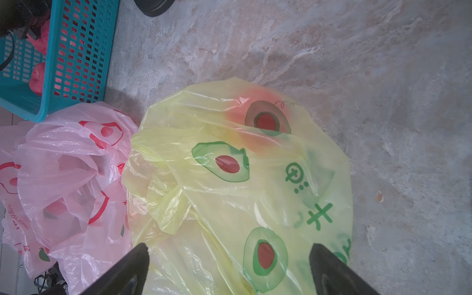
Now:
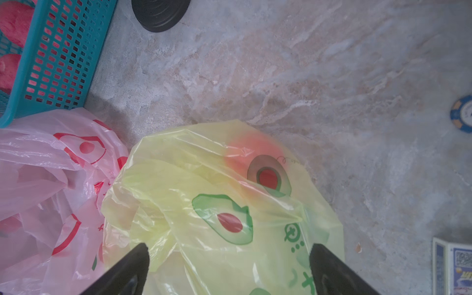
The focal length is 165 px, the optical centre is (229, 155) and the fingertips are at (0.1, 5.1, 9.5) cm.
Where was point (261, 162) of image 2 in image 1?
[258, 108]
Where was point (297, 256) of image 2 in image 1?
[301, 197]
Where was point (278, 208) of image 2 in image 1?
[276, 147]
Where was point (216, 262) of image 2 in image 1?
[218, 203]
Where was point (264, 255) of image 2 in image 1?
[262, 191]
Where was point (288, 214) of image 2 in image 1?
[287, 152]
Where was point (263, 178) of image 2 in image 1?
[261, 123]
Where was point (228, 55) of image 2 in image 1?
[224, 21]
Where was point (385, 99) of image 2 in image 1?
[401, 26]
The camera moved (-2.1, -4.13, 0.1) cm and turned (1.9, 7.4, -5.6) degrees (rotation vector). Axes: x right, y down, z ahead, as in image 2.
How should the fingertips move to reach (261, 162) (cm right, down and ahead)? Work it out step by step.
In image 1: (258, 108)
Lens distortion: small, but non-square pixels can throw off triangulation
Depth by eye ≈ 16.5 cm
Right of the camera = (x - centre x) · depth / focal length = (261 - 229) · 16.5 / 165 = 3.2 cm
Down from the camera = (y - centre y) · depth / focal length = (162 - 155) · 16.5 / 165 = 0.7 cm
Offset = (right, down, depth) - fingertips = (3.2, 0.7, 16.5) - (0.1, 5.1, 9.5) = (3.1, -4.4, 7.0) cm
Between the fingers? no
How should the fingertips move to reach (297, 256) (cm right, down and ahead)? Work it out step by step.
In image 1: (301, 197)
Lens distortion: small, but non-square pixels can throw off triangulation
Depth by eye ≈ 14.0 cm
Right of the camera ≈ 5.8 cm
Down from the camera ≈ 8.0 cm
Offset = (right, down, depth) - fingertips = (5.8, 8.0, 14.0) - (0.1, 5.1, 9.5) = (5.7, 2.9, 4.5) cm
Between the fingers? no
